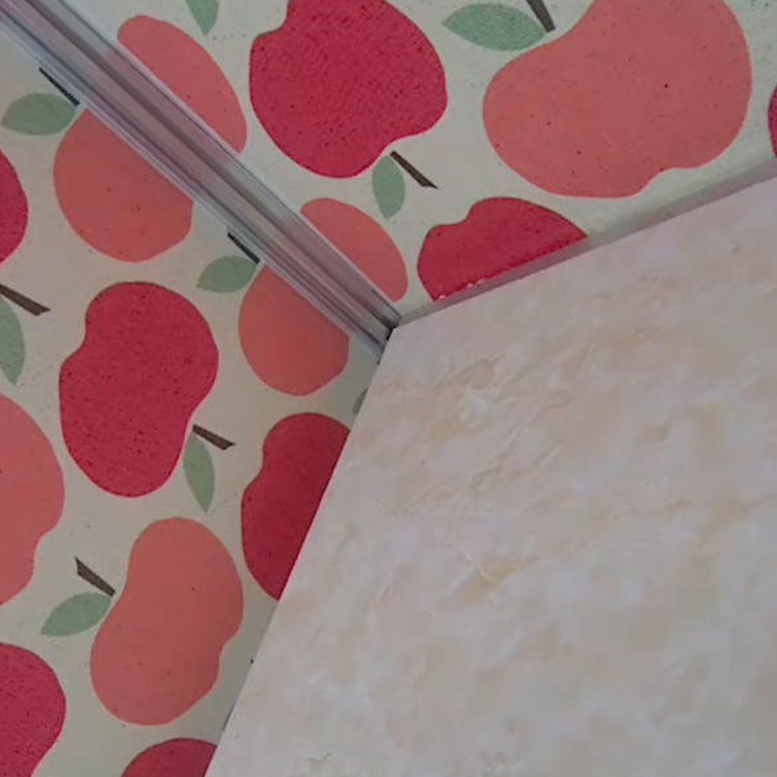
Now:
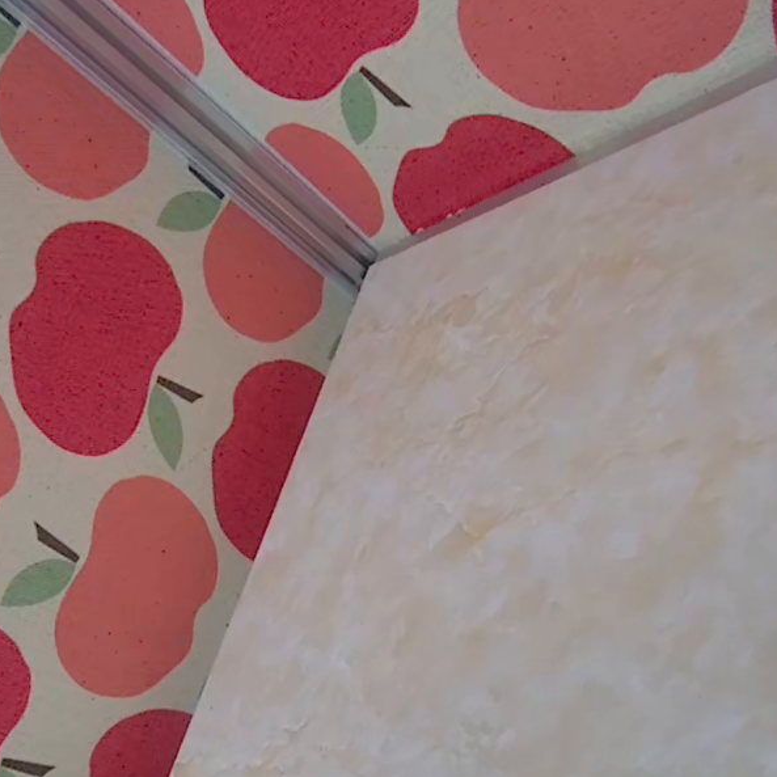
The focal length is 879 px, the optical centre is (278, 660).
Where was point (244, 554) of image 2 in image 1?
[269, 593]
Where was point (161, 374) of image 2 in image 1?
[197, 423]
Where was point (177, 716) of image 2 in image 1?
[202, 744]
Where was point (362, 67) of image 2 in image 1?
[393, 151]
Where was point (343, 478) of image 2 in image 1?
[367, 525]
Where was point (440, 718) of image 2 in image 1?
[458, 749]
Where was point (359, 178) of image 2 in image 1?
[386, 249]
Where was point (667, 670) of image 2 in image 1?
[668, 707]
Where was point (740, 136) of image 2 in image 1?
[739, 229]
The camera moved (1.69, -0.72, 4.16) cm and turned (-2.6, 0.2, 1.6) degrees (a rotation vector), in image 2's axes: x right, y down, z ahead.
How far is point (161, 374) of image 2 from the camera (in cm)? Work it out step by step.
Match in image 1: (197, 423)
Lens distortion: small, but non-square pixels can throw off triangulation
Depth by eye ≈ 78.2 cm
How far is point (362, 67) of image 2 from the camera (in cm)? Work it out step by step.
Match in image 1: (393, 151)
Lens distortion: small, but non-square pixels can throw off triangulation
Depth by eye ≈ 65.4 cm
